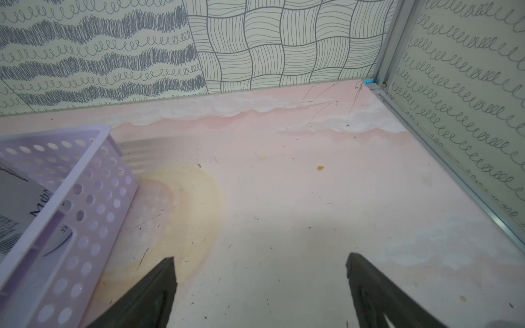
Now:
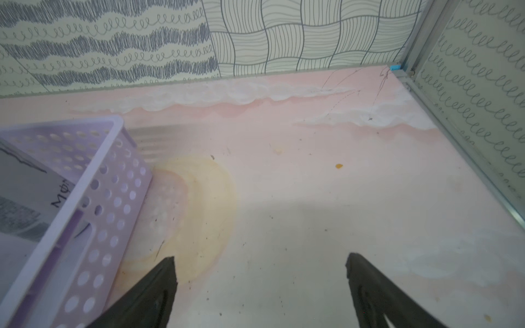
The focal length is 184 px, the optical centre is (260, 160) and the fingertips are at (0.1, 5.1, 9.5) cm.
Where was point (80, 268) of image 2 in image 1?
[57, 276]
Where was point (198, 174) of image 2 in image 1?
[184, 182]
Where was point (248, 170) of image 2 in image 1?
[234, 176]
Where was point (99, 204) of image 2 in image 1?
[81, 210]
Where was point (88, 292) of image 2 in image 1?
[64, 302]
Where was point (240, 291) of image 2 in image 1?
[226, 293]
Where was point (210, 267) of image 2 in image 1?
[195, 271]
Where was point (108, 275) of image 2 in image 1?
[88, 285]
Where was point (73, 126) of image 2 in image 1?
[58, 136]
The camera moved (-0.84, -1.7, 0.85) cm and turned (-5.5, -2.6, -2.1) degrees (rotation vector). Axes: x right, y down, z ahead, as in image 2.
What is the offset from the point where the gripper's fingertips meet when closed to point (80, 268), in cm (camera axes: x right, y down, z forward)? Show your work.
In image 1: (57, 276)
Lens distortion: small
Without the rotation = (57, 276) rotated by (5.5, 2.6, 2.1) degrees = (81, 242)
Shift in y = 242 − 268 = -26 px
Pixels from centre = 242 − 160 = 82 px
Depth = (focal length × move down − pixels from centre × move ahead) / shift = (184 × (-1.7) − 82 × 0.85) / (-26) = (-312.8 − 69.7) / (-26) = -382.5 / (-26) = 14.7 cm
Right of the camera ≈ -14.4 cm
Down from the camera ≈ 8.1 cm
From the fingertips = (right, down, depth) − fingertips = (-14.4, 8.1, 14.7) − (0.1, 5.1, 9.5) = (-14.5, 3.0, 5.2) cm
Between the fingers? no
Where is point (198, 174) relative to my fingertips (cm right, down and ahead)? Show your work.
In image 1: (184, 182)
Lens distortion: small
Without the rotation = (184, 182) rotated by (5.5, 2.6, 2.1) degrees = (194, 161)
Shift in y = 161 − 174 = -13 px
Pixels from centre = 161 − 160 = 1 px
Depth = (focal length × move down − pixels from centre × move ahead) / shift = (184 × (-1.7) − 1 × 0.85) / (-13) = (-312.8 − 0.85) / (-13) = -313.65 / (-13) = 24.1 cm
Right of the camera = (x − centre x) × depth / focal length = (198 − 260) × 24.1 / 184 = -8.1 cm
Down from the camera = (y − centre y) × depth / focal length = (174 − 160) × 24.1 / 184 = 1.8 cm
From the fingertips = (right, down, depth) − fingertips = (-8.1, 1.8, 24.1) − (0.1, 5.1, 9.5) = (-8.2, -3.3, 14.6) cm
Between the fingers? no
